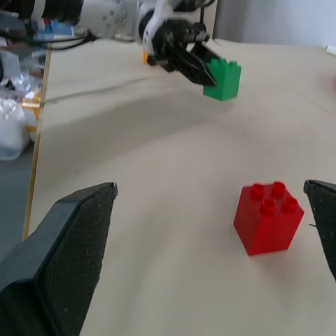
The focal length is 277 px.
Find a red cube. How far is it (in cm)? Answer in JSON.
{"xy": [266, 218], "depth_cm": 17.1}
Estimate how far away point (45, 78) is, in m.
0.413
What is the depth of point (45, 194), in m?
0.217
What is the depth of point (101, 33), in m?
0.356
